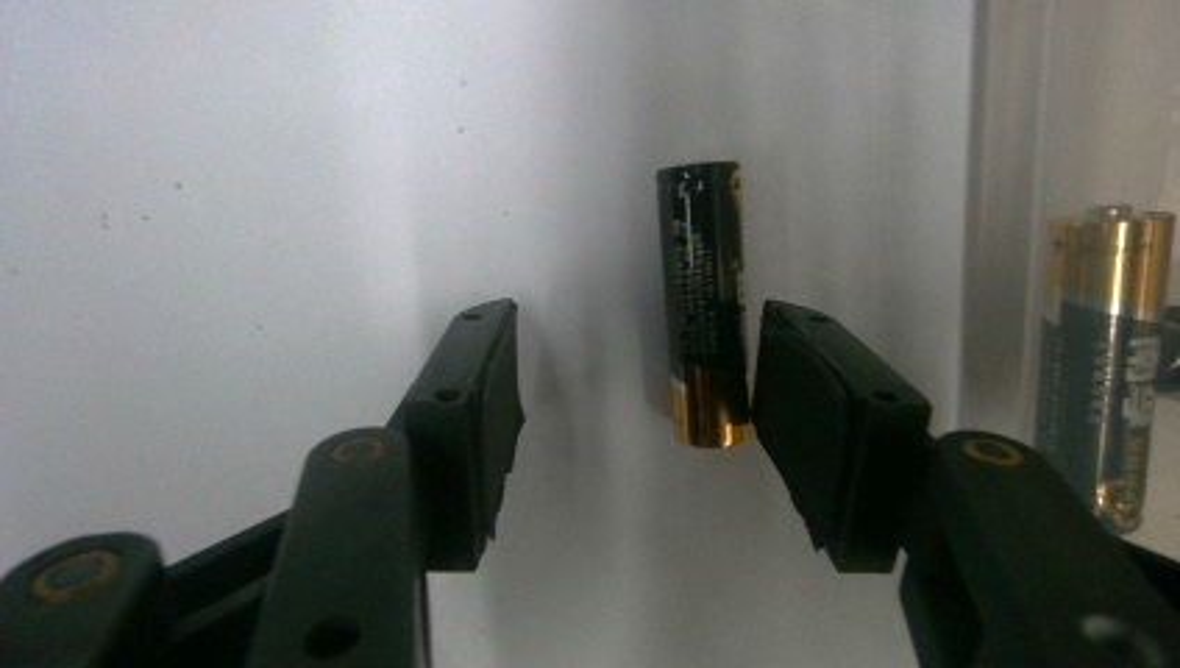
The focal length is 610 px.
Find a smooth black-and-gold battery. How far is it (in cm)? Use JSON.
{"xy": [699, 187], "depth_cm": 9.8}
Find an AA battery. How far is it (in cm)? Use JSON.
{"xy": [1111, 251], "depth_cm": 8.6}
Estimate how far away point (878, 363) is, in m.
0.077
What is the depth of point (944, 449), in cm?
6.6
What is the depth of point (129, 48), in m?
0.094
